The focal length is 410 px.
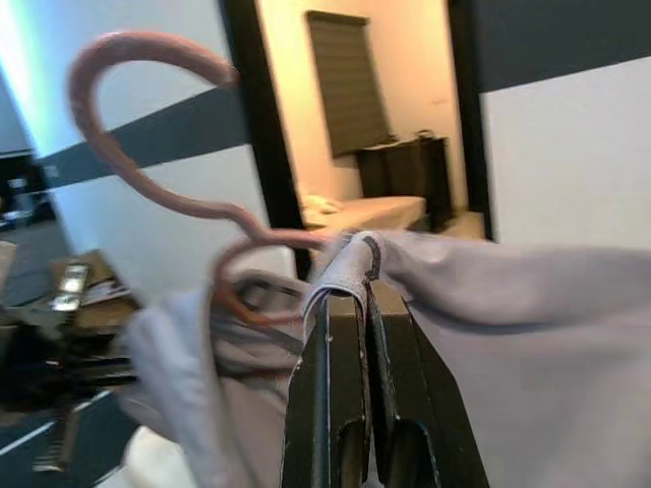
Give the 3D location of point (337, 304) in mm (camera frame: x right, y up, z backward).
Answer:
(2, -14, -84)

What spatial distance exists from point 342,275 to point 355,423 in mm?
36

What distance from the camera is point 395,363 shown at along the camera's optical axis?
7.4cm

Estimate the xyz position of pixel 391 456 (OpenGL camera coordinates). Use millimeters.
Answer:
(11, -37, -67)

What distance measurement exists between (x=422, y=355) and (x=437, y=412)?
0.012 metres

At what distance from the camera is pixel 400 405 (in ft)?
0.220

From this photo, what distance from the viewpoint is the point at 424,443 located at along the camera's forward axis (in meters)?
0.063

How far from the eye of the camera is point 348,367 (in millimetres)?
73

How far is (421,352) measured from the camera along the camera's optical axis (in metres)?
0.077

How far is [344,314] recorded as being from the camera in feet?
0.269

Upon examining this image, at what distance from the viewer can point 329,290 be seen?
0.305 feet

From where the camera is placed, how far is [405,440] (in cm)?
6.5

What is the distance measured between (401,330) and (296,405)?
25 mm

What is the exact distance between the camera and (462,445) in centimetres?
6.1

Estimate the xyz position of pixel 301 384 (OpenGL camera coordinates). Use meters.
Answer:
(-0.004, -0.026, -0.072)
